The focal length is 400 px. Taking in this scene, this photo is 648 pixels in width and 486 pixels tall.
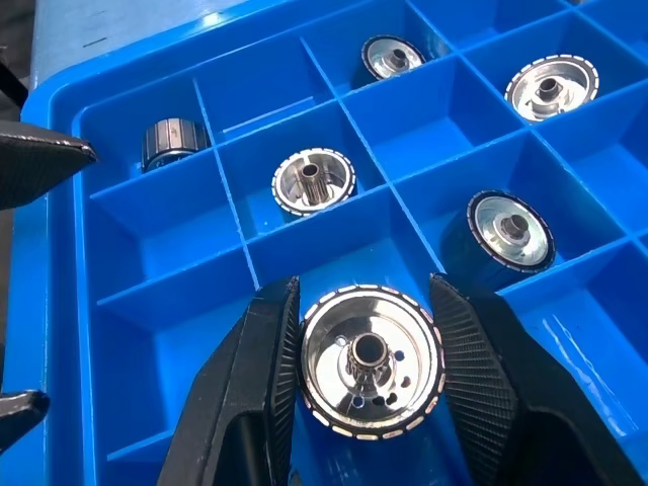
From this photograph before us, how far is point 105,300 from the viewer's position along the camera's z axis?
0.418 feet

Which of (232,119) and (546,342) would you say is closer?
(546,342)

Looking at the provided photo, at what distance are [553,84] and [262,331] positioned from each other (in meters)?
0.154

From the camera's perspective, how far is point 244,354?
71 millimetres

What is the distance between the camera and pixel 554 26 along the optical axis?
0.165m

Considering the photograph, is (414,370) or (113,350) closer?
(414,370)

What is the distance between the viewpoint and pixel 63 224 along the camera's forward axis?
134 mm

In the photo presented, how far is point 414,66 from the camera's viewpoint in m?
0.179

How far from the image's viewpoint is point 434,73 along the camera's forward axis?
16.6 centimetres

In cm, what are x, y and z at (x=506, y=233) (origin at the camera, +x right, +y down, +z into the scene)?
(6.4, -0.2, 13.4)

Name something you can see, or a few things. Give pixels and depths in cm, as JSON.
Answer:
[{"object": "shiny metal roller", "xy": [374, 375], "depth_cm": 9.5}]

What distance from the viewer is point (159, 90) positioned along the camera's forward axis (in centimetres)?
17.7

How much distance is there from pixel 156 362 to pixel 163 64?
0.123 meters

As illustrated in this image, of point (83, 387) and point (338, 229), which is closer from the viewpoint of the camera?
point (83, 387)

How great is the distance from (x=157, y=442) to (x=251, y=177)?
0.349 feet

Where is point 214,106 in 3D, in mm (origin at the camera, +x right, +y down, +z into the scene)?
(-48, -62, 189)

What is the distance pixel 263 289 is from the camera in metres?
0.099

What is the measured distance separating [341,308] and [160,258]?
9.8 centimetres
